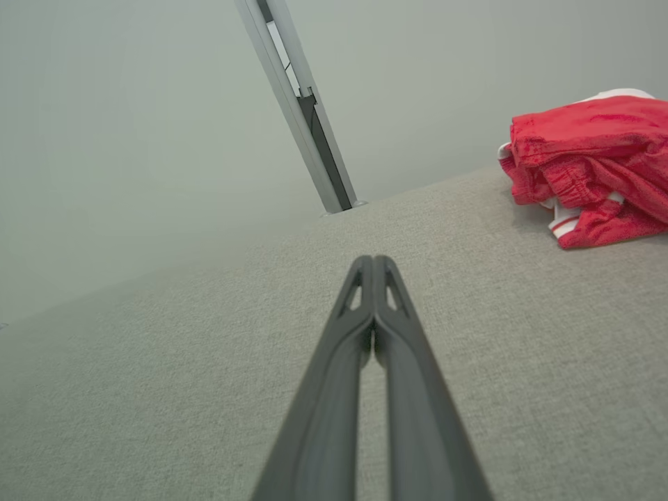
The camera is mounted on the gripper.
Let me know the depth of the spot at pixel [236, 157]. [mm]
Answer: 755
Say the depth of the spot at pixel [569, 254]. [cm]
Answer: 23.1
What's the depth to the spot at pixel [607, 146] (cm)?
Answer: 20.5
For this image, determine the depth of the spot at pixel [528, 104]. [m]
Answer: 0.638
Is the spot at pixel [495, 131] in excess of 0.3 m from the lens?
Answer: yes
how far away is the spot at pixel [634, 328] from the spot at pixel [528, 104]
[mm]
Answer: 621
